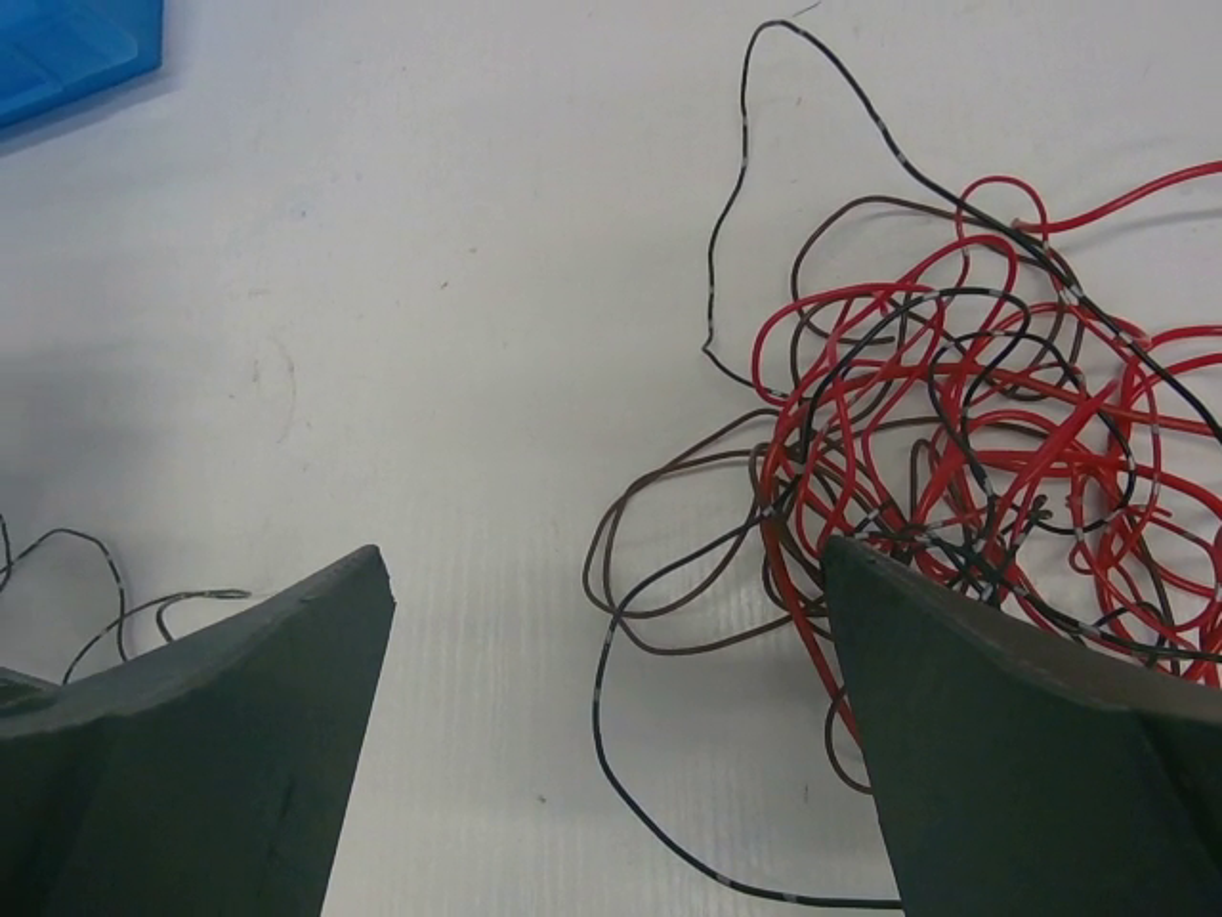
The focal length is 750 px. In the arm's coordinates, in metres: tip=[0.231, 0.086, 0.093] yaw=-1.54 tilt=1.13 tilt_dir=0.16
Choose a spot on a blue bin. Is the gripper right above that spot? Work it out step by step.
Blue bin: pixel (65, 48)
Going straight down, the gripper lands at: (686, 585)
Offset right in the picture ≈ -0.249 m
Offset up in the picture ≈ 0.225 m
Picture right, in the arm's axes = (cos(yaw), sin(yaw)) = (cos(-1.54), sin(-1.54)) = (0.031, -1.000)
Picture up, in the arm's axes = (-sin(yaw), cos(yaw)) = (1.000, 0.031)
Move = offset right × picture right + offset up × picture up = -0.249 × (0.031, -1.000) + 0.225 × (1.000, 0.031) = (0.217, 0.256) m
Target = tip + move = (0.231, 0.086) + (0.217, 0.256) = (0.448, 0.342) m
Distance to move = √(0.217² + 0.256²) = 0.336 m
Lined up (within 0.02 m)? 0.336 ≥ 0.02, so no
